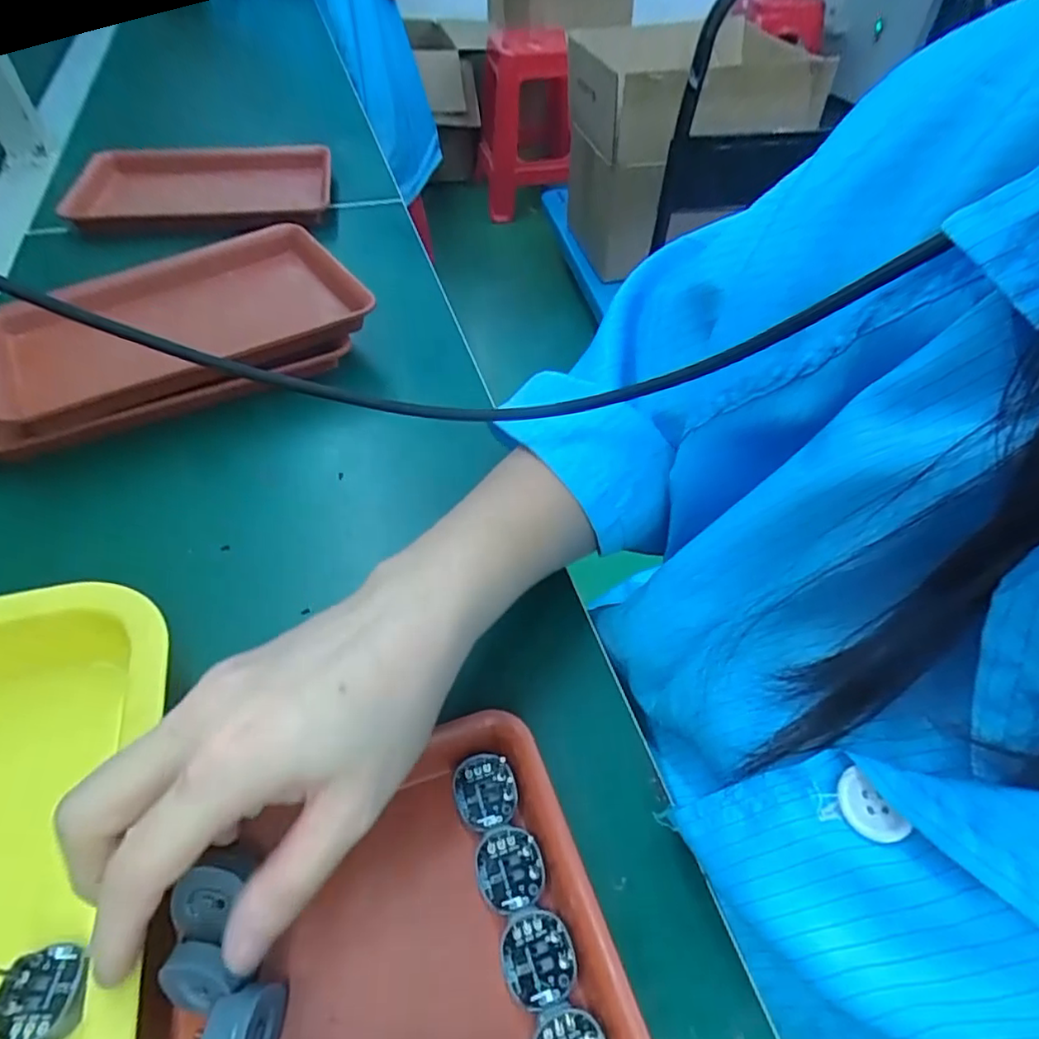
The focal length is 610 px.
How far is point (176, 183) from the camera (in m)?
0.657
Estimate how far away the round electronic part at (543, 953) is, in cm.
21.3
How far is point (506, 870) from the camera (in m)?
0.229
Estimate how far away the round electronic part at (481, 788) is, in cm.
24.9
